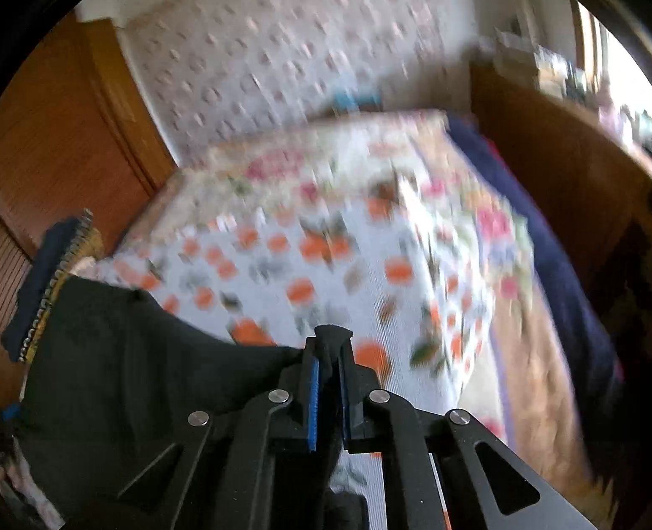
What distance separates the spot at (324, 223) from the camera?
25.1 cm
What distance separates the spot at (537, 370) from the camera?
30.4 cm
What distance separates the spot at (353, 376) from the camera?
8.7 cm
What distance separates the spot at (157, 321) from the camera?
17.7 cm
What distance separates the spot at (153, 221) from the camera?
85.3 cm
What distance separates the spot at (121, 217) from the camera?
87.6 cm
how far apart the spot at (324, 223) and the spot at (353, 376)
18.2 cm
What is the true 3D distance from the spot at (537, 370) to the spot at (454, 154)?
70.4 cm
